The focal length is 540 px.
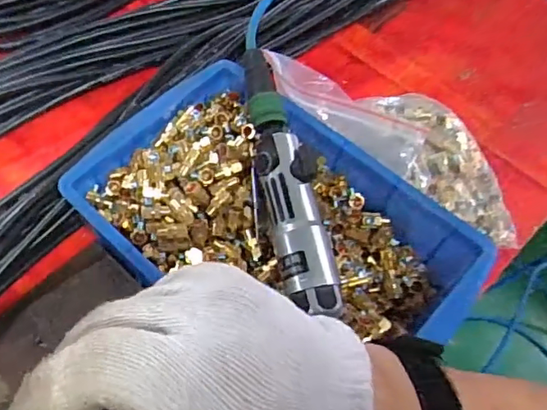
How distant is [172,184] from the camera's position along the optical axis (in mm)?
459

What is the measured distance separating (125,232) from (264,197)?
0.388 feet

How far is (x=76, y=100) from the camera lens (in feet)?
1.864

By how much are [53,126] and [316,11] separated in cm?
31.3

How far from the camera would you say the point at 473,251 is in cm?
44.4

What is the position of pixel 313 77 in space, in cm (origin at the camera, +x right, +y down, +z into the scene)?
(3.6, -12.1, 52.5)

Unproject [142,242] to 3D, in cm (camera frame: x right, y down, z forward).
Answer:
(-10.8, 3.0, 43.5)

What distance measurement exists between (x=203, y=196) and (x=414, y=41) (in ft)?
1.221

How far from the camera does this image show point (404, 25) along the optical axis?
681 millimetres

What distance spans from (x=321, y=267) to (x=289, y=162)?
86mm

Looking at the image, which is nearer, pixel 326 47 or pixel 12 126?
pixel 12 126

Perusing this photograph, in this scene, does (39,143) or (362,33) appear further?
(362,33)

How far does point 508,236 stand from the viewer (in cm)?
52.6

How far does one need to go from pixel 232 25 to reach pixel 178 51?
0.219 ft

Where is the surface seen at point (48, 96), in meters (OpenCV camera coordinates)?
(-0.247, -0.120, 0.567)

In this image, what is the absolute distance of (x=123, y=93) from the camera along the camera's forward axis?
0.573 metres

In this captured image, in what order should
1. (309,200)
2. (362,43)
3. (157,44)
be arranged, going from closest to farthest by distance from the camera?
1. (309,200)
2. (157,44)
3. (362,43)

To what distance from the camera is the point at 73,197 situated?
0.420 meters

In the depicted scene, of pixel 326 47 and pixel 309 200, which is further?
pixel 326 47

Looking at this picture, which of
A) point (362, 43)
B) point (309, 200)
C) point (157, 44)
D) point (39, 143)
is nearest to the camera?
point (309, 200)

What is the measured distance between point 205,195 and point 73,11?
347 mm

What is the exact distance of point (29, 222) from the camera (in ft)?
1.492

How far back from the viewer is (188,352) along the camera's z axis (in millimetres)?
173
